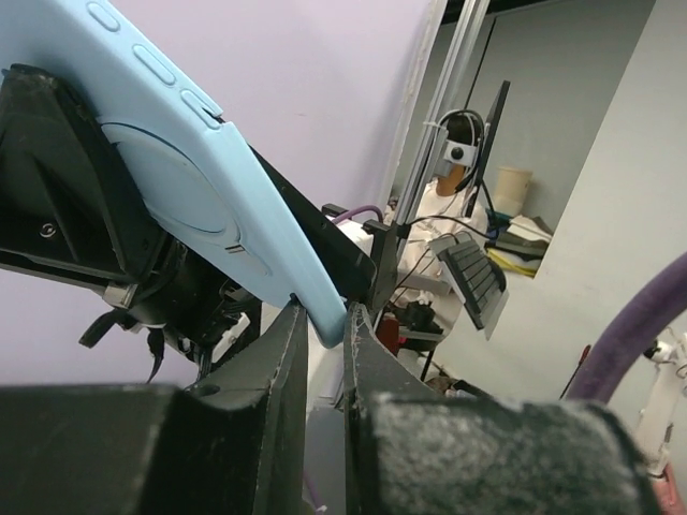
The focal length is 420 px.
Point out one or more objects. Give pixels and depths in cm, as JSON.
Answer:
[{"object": "case", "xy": [183, 161], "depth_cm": 11.7}]

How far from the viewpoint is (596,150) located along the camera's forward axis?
2376 mm

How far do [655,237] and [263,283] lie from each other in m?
2.43

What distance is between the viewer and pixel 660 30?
217.9 centimetres

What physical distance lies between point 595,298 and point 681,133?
88.6cm

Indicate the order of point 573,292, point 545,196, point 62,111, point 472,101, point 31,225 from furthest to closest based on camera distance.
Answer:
point 472,101 → point 545,196 → point 573,292 → point 31,225 → point 62,111

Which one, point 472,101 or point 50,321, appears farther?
point 472,101

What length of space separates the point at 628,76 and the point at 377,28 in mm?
2216

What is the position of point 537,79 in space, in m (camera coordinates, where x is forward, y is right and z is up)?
(2.914, 1.366, 1.271)

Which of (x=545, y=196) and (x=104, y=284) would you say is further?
(x=545, y=196)

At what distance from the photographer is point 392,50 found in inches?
31.35

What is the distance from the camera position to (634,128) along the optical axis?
219.8 centimetres

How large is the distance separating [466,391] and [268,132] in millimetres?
1009

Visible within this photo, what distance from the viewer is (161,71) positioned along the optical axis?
3.97 inches

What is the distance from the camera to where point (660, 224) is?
2009 mm

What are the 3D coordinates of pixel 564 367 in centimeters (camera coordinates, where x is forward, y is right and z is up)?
(229.0, 121.9, -57.5)

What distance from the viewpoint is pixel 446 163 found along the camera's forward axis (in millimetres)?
783

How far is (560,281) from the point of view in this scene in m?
2.41
